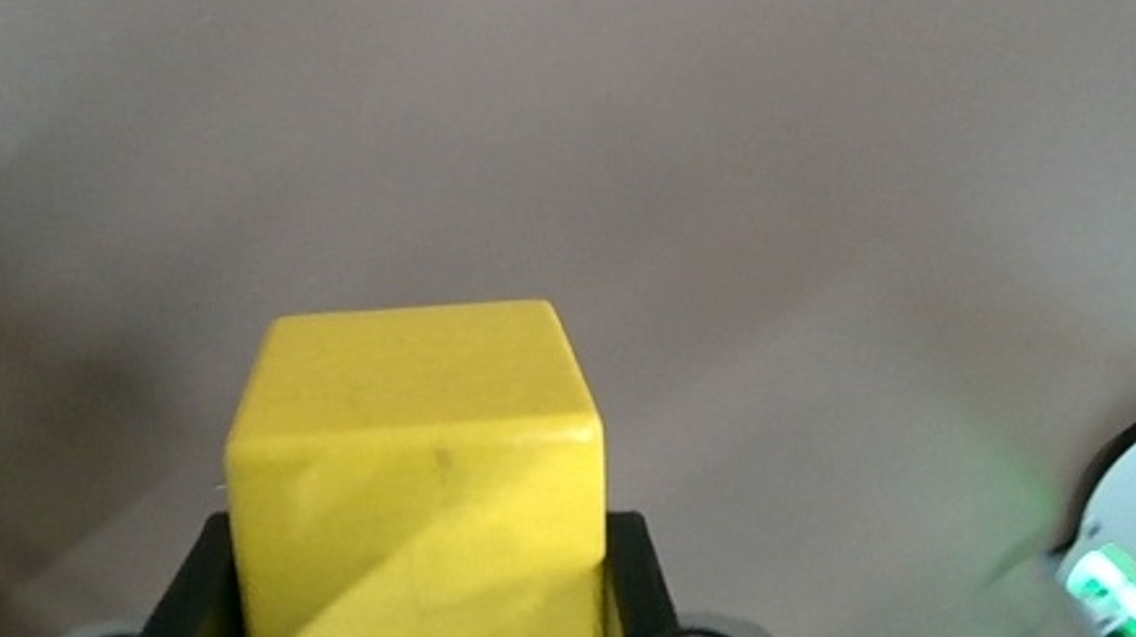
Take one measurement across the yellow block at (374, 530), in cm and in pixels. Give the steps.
Actual span: about 4.8 cm
Opposite edges: (237, 539), (602, 516)
Span in pixels = sqrt((602 - 237)^2 + (539 - 516)^2) = 366 px
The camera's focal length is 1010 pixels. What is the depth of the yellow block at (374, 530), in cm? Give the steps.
Depth = focal length * actual span / span in pixels = 1010 * 4.8 / 366 = 13.2 cm
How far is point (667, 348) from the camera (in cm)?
52.7
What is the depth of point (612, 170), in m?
0.48
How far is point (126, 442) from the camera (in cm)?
49.0
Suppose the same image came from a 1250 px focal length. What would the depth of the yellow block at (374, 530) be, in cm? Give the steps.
Depth = focal length * actual span / span in pixels = 1250 * 4.8 / 366 = 16.4 cm
